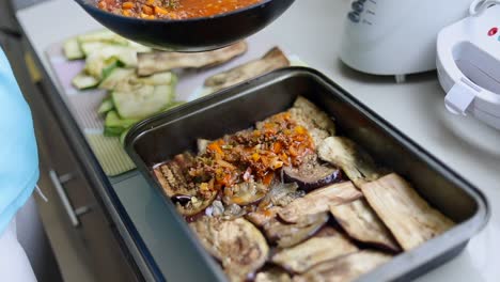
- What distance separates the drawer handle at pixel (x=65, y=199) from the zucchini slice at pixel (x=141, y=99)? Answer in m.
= 0.22
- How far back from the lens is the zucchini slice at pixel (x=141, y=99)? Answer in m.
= 1.21
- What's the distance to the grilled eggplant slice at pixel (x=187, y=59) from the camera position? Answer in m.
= 1.27
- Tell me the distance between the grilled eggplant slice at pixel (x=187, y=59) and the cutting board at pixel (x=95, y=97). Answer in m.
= 0.16
